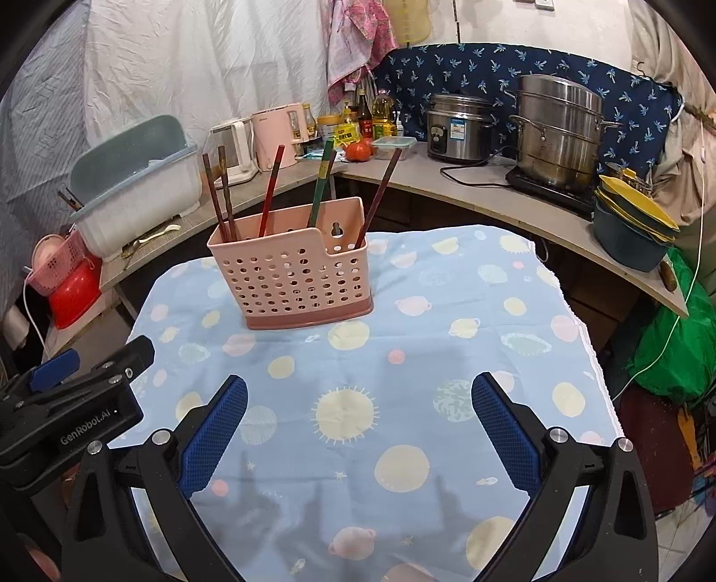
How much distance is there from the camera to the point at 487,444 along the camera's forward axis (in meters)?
0.228

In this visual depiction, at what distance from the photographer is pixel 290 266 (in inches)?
12.36

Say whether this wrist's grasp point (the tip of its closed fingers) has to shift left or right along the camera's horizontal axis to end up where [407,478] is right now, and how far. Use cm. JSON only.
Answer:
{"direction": "right", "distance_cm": 4.3}

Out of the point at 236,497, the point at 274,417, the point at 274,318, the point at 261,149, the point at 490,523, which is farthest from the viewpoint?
the point at 261,149

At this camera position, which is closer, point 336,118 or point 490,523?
point 490,523

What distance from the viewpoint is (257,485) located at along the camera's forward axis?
221 mm

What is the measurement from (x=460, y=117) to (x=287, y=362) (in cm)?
91.5

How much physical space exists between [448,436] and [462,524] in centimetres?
9.5

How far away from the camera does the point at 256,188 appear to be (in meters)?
0.735

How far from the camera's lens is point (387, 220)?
3.298 ft

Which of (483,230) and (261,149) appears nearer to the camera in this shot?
(483,230)

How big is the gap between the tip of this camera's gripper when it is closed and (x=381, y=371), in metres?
0.192

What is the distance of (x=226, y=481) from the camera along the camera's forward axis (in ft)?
0.724

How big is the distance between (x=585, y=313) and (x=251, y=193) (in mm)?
1027

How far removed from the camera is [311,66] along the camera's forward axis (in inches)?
35.33

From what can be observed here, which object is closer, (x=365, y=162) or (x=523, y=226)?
(x=523, y=226)

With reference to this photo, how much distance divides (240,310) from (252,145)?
2.154 feet

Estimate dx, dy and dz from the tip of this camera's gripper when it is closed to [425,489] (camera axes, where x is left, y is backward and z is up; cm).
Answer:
(-5.9, -7.8, -13.7)

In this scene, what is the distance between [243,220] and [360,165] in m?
0.697

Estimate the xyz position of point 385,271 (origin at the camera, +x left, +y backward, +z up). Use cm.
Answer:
(-4.1, -44.1, 4.7)

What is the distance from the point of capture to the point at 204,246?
0.643 metres

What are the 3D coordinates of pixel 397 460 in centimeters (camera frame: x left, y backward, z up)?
(-3.6, -23.5, -15.3)

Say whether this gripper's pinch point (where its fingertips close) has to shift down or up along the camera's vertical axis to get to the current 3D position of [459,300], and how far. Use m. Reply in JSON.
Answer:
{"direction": "up", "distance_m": 0.038}

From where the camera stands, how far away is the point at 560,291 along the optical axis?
14.56 inches

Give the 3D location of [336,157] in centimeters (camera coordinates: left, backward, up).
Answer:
(8.6, -92.7, 53.0)

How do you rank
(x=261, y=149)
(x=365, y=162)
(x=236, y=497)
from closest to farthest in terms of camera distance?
(x=236, y=497) → (x=261, y=149) → (x=365, y=162)

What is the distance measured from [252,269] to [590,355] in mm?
457
